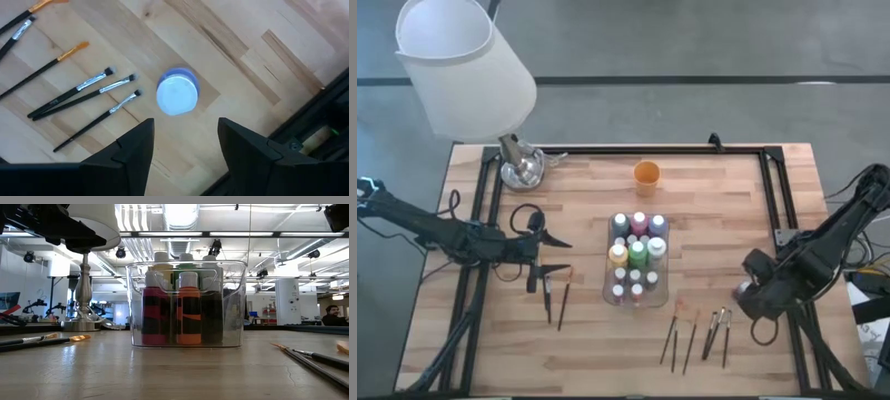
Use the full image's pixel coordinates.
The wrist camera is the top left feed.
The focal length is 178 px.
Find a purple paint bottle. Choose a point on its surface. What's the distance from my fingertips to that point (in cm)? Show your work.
Where the fingertips would meet: pixel (191, 126), depth ≈ 10.9 cm
Purple paint bottle: pixel (177, 91), depth ≈ 11.3 cm
Ahead = object depth − fingertip depth = 11.3 − 10.9 = 0.4 cm
Right of the fingertips ≈ -0.8 cm
Down from the fingertips ≈ -2.2 cm
Distance = √(ahead² + right² + down²) = √(0.4² + (-0.8)² + (-2.2)²) = 2.4 cm
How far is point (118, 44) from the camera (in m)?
0.21
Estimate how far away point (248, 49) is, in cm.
19.9
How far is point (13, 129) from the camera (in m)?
0.24
